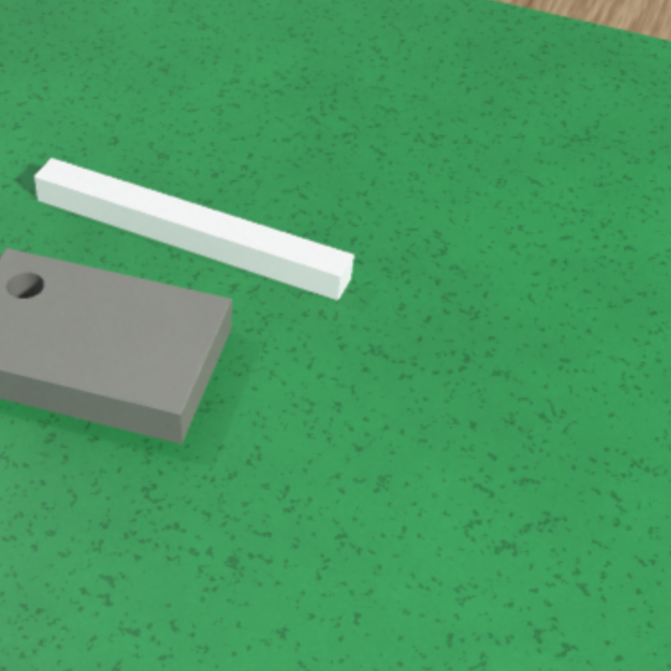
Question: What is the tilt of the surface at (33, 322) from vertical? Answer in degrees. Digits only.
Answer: 90

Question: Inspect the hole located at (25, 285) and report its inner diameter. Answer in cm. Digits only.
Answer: 1.0

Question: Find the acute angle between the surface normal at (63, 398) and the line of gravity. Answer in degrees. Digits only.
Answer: 90

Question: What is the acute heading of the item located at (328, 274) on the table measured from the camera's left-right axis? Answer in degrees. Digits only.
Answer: 22

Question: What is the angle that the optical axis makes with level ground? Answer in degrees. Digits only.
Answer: 45

